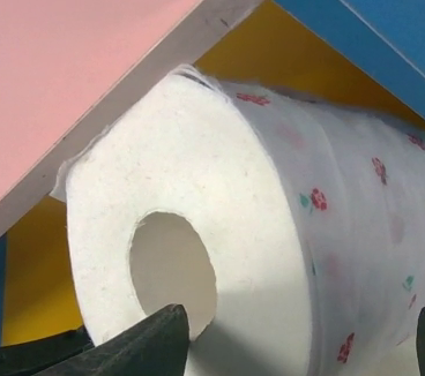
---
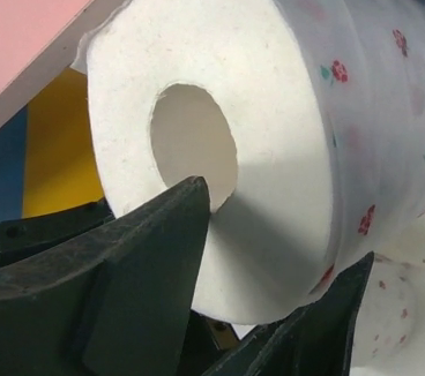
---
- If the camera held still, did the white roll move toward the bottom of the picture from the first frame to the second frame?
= no
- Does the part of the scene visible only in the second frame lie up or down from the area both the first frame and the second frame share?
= down
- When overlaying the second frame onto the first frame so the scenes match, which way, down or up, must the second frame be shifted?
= down
